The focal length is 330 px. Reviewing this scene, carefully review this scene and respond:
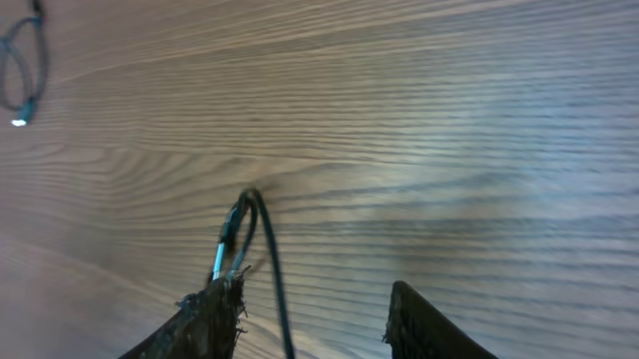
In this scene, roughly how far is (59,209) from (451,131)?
1.402 ft

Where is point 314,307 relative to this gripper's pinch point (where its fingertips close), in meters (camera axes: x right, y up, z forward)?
(-0.002, -0.054, 0.126)

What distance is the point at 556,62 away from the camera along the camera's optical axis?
6.58 inches

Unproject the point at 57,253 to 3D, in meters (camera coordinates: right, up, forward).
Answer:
(-0.300, -0.088, 0.370)

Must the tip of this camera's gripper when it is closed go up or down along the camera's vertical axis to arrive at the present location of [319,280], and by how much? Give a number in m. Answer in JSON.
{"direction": "down", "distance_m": 0.035}

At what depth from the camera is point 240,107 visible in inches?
10.28

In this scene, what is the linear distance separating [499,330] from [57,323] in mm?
442

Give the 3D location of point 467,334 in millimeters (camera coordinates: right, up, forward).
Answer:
(84, -87, 178)

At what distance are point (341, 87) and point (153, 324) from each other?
0.266 metres

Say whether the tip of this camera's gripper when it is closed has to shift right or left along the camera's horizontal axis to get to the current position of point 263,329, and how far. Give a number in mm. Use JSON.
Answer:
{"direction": "left", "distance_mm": 40}

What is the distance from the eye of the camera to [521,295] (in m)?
0.168

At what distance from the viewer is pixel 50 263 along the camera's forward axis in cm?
37.6

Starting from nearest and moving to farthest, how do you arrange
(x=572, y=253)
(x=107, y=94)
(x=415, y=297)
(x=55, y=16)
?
(x=415, y=297) → (x=572, y=253) → (x=107, y=94) → (x=55, y=16)

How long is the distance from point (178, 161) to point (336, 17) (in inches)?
7.12

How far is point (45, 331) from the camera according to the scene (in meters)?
0.371

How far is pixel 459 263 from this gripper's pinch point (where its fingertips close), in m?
0.120

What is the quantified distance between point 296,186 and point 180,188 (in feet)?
0.390

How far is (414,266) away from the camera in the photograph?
0.193 meters

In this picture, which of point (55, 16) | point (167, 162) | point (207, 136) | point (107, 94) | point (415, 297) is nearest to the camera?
point (415, 297)

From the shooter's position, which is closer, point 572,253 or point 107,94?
point 572,253

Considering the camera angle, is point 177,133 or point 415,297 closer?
point 415,297

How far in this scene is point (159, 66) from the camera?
1.018 ft

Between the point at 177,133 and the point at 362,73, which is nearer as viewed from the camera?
the point at 362,73

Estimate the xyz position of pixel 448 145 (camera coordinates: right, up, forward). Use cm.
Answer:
(7.7, 1.9, 18.8)

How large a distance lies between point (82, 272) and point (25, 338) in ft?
0.470

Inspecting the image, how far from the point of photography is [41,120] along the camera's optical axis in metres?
0.407

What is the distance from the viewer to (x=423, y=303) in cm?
7.6
